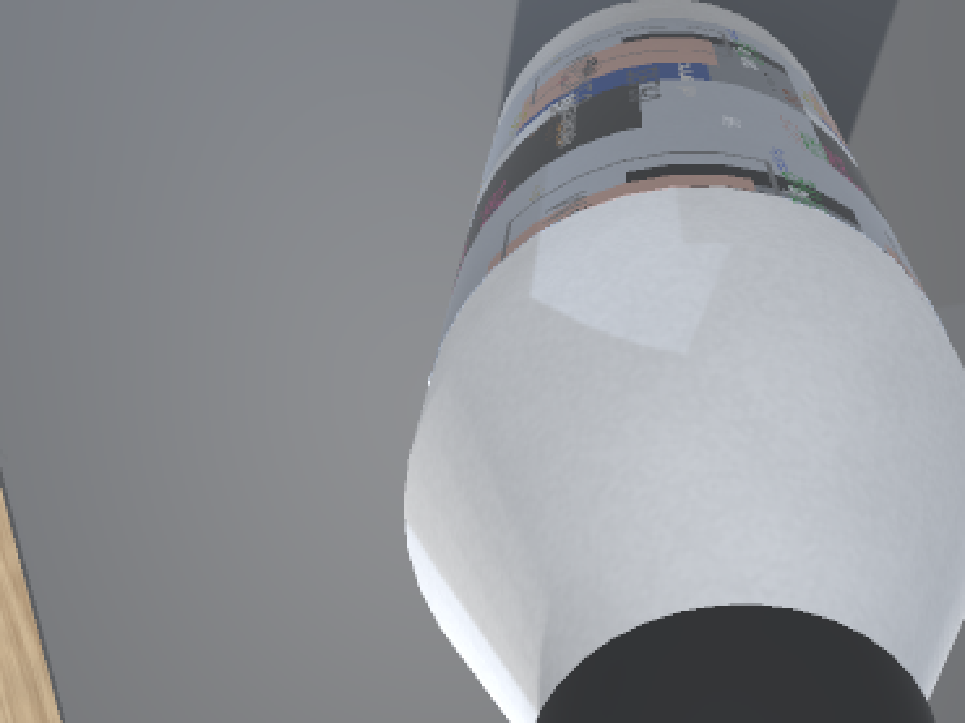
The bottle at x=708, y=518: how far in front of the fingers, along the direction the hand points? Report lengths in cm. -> The forward offset of the bottle at x=708, y=518 from the gripper's fingertips along the approach axis is 1.1 centimeters.
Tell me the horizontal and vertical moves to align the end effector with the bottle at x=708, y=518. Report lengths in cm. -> Aiming the tool tip at the bottle at x=708, y=518 without moving forward requires 0.5 centimeters right and 0.9 centimeters up.
